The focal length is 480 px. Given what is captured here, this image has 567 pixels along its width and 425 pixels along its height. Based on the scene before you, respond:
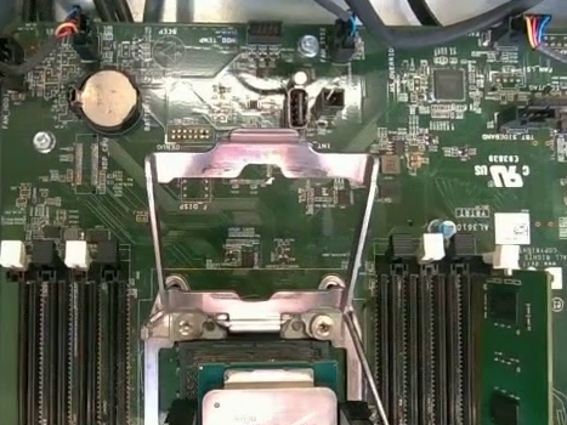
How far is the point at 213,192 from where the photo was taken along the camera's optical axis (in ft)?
0.558

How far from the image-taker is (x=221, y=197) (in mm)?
170

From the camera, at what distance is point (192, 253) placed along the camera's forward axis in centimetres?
16.7

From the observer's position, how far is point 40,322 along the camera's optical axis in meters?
0.157

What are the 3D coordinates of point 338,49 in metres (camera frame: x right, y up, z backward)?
(0.018, 0.056, -0.170)

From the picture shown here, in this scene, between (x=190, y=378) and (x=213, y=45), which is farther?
(x=213, y=45)

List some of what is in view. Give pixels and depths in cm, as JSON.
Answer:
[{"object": "coin battery", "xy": [109, 98], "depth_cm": 16.3}, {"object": "cpu cover", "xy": [260, 160], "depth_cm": 12.6}]

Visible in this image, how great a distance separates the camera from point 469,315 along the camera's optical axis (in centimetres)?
17.1

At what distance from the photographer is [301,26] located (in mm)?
179

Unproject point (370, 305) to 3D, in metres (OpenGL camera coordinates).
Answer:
(0.031, -0.033, -0.172)

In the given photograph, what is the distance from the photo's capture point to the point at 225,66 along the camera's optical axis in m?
0.175

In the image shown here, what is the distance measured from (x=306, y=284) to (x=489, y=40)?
0.371 ft

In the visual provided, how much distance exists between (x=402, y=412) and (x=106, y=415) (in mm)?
103

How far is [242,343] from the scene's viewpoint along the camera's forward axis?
158mm

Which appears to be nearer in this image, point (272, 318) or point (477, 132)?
point (272, 318)

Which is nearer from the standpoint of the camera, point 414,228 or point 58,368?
point 58,368

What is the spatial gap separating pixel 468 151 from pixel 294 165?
0.279 ft

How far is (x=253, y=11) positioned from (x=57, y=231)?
113 millimetres
